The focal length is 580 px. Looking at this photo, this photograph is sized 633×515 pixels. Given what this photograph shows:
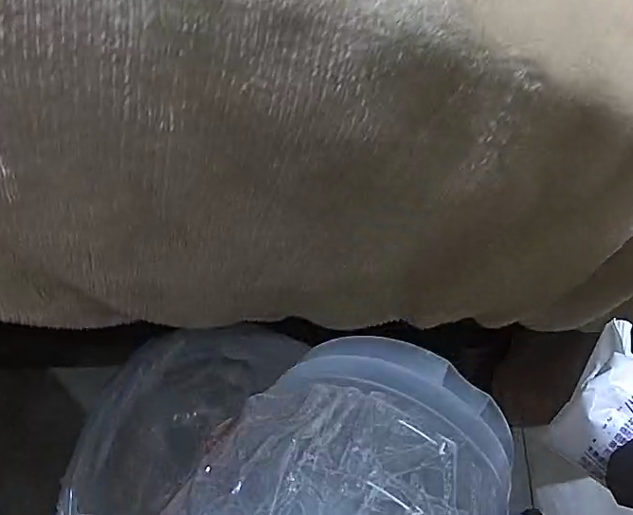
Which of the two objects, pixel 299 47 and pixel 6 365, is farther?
pixel 6 365

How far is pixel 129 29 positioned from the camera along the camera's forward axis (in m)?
0.092

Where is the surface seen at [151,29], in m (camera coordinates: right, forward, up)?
(-0.028, 0.093, 0.040)

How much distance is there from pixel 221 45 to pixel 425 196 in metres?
0.068

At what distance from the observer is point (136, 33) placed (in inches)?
3.66

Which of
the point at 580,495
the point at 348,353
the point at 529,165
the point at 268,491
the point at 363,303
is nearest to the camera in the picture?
the point at 268,491

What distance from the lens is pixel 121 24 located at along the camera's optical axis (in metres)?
0.091

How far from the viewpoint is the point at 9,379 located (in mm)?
443

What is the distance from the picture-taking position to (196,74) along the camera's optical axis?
0.103 meters

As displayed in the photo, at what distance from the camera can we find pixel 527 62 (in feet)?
0.385

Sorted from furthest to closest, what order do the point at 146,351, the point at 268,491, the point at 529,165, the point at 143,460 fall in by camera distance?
the point at 143,460 > the point at 146,351 > the point at 529,165 > the point at 268,491

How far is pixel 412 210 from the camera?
0.492 ft

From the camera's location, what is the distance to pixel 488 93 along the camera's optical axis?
120mm

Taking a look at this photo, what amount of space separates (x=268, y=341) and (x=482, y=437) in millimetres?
284

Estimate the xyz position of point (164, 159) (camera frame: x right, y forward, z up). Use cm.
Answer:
(-3.1, 11.9, 2.1)

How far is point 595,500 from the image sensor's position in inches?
24.38

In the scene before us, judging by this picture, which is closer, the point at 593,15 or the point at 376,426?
the point at 376,426

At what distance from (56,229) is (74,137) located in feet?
0.101

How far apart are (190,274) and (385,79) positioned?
82mm

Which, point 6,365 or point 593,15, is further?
point 6,365

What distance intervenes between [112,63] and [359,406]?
0.076 m

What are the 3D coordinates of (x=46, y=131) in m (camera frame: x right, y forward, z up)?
(-0.051, 0.104, 0.026)

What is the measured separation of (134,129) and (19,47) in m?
0.029
